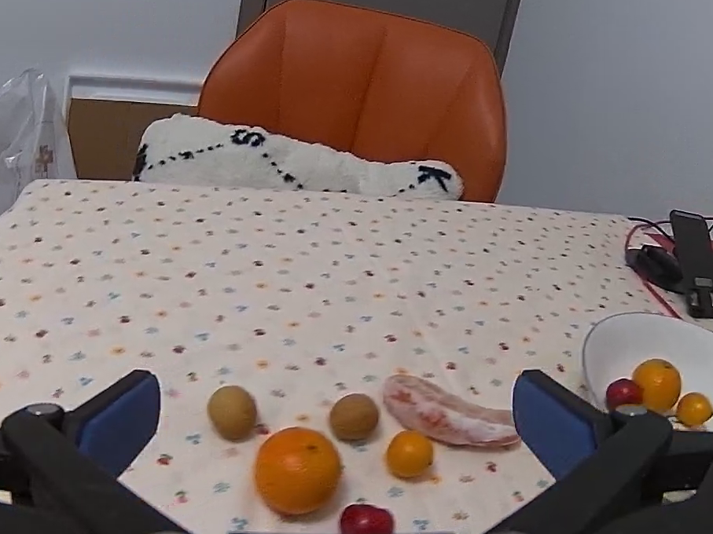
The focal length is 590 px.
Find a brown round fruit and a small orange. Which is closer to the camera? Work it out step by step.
Brown round fruit: at (355, 417), depth: about 30.5 cm
Small orange: at (299, 462), depth: about 25.1 cm
Compare the depths: 25.1 < 30.5
Closer: small orange
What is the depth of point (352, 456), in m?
0.302
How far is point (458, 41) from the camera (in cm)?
88.9
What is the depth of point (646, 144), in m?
1.280
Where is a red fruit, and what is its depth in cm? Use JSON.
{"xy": [360, 519], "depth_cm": 24.2}
